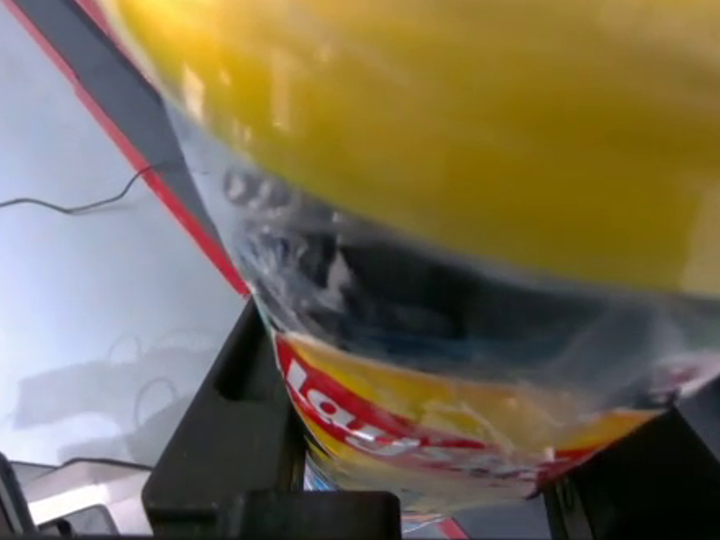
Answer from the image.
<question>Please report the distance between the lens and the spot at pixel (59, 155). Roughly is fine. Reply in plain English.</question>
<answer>Seen from the camera, the spot at pixel (59, 155) lies at a depth of 5 ft.</answer>
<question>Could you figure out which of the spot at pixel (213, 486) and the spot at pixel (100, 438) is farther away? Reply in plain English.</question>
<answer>For the spot at pixel (213, 486) versus the spot at pixel (100, 438), the deeper object is the spot at pixel (100, 438).</answer>
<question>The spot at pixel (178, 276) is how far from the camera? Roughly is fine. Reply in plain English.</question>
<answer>Looking through the camera, the spot at pixel (178, 276) is about 4 ft away.</answer>
